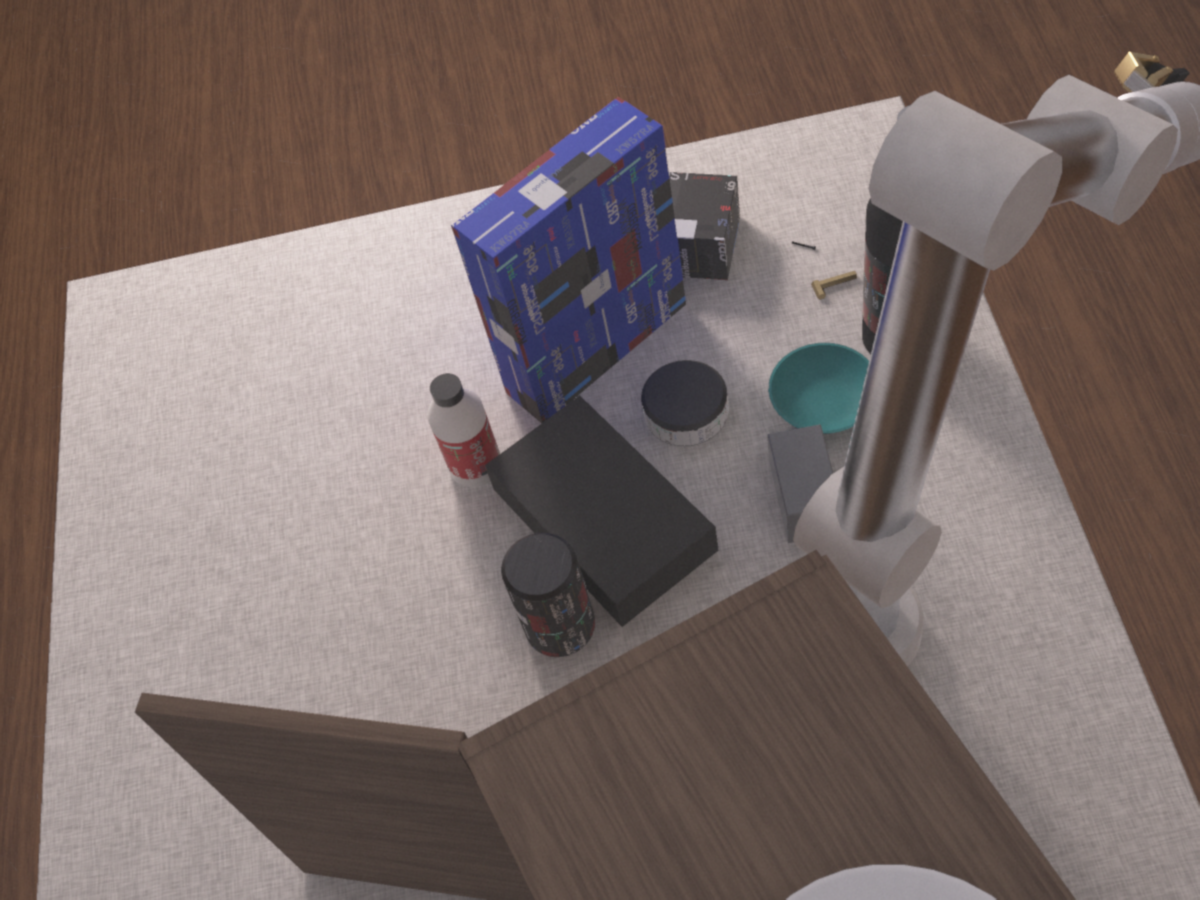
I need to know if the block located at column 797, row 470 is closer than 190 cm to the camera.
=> yes
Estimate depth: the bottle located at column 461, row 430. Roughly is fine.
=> about 133 cm
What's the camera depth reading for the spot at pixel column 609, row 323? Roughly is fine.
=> about 141 cm
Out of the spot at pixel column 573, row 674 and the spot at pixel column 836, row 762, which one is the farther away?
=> the spot at pixel column 573, row 674
